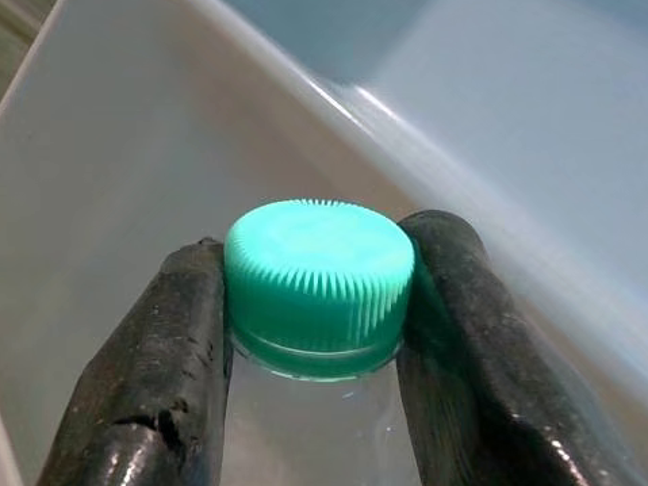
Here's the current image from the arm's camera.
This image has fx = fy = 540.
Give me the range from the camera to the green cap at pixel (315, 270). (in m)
0.078m.
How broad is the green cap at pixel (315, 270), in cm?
2.7cm.
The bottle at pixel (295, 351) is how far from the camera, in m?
0.080m.
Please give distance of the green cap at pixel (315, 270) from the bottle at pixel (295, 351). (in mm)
13mm.
